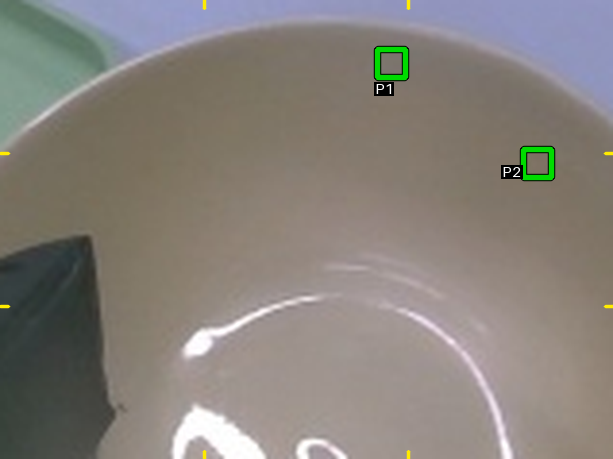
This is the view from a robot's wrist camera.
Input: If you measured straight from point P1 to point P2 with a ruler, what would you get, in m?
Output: 0.033 m
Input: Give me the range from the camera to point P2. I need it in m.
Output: 0.150 m
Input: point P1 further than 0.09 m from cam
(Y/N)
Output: Y
